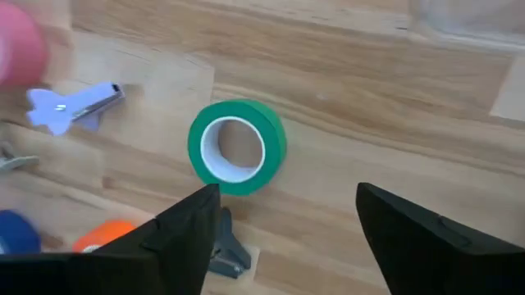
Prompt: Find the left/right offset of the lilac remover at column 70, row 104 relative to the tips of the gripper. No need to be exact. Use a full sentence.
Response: Taken left-right from the claw, the lilac remover at column 70, row 104 is located 6in to the left.

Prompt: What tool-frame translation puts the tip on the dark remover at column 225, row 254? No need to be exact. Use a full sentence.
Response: The TCP reaches the dark remover at column 225, row 254 after a tool-frame translation of 2in to the left, 4in down and 2in forward.

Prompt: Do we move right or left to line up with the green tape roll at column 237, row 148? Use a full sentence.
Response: The side of the gripper that the green tape roll at column 237, row 148 is on is the left.

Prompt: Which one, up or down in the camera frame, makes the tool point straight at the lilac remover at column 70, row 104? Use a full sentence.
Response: In the gripper's camera frame, the direction toward the lilac remover at column 70, row 104 is up.

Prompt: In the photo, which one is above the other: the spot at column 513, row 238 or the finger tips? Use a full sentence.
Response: The finger tips appear above the spot at column 513, row 238 in the photo.

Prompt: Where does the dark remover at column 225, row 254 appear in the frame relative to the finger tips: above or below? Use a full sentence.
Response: In the frame, the dark remover at column 225, row 254 is below the finger tips.

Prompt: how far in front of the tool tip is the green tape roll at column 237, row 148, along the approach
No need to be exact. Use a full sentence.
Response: In the pointing direction, the distance still to close between the jaws and the green tape roll at column 237, row 148 is 3in.

